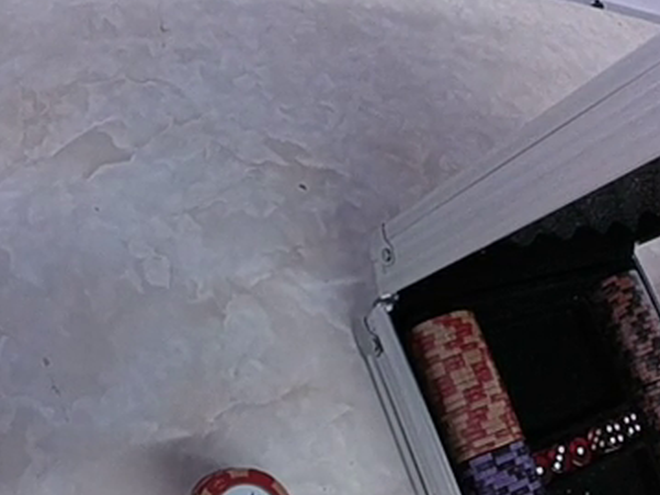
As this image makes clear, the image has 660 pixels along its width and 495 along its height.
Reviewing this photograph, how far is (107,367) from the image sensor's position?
277 millimetres

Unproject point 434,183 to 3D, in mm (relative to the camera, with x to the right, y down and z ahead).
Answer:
(67, -41, 410)

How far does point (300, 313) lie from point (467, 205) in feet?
0.369

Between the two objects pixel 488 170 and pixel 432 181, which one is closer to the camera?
pixel 488 170

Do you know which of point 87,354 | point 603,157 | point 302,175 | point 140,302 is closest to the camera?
point 603,157

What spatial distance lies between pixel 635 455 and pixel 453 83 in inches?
11.43

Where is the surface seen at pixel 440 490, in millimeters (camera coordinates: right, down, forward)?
(51, 111, 281)

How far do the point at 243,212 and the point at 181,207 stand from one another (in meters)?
0.034

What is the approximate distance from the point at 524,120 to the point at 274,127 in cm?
21.0

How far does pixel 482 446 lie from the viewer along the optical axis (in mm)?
281

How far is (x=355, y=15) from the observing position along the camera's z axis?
473mm

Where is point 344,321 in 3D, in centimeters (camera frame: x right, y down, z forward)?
(0.8, 3.8, 33.3)

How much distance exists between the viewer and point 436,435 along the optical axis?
0.285 m

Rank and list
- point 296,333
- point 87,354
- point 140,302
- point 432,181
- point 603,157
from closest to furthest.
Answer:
point 603,157, point 87,354, point 140,302, point 296,333, point 432,181

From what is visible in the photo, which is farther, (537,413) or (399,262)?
(537,413)

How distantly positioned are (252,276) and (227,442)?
8.7 centimetres

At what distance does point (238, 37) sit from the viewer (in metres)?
0.415

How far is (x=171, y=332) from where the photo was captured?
0.973ft

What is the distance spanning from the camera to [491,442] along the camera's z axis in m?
0.281

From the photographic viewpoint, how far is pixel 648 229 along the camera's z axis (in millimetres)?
368

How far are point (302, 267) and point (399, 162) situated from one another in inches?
4.29

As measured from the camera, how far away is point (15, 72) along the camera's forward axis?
339mm

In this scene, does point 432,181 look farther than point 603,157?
Yes
